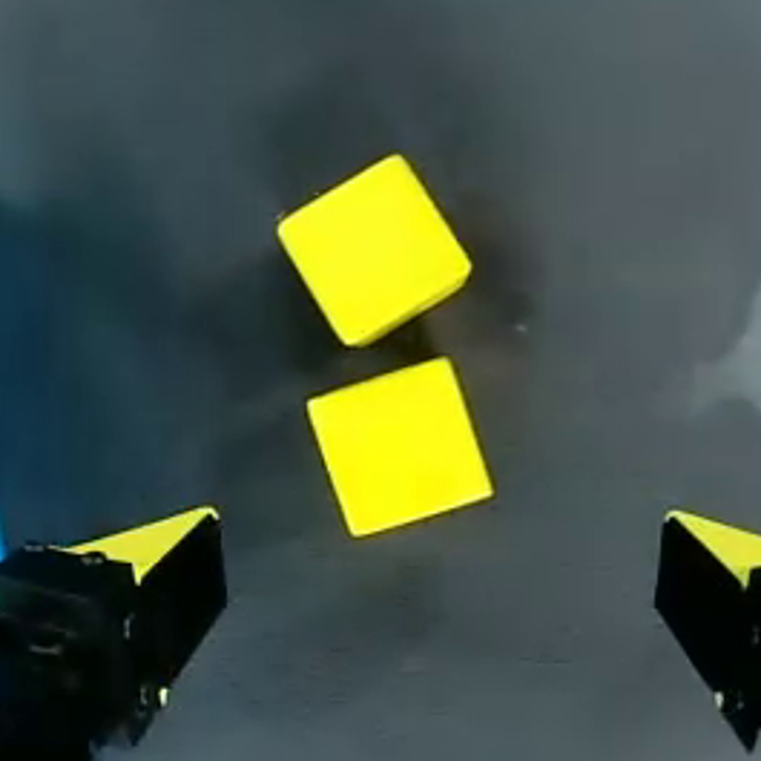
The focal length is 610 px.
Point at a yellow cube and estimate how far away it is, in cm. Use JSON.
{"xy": [374, 251], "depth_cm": 12.1}
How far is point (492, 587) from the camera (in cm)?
14.3
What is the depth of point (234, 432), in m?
0.14
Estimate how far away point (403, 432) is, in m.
0.12
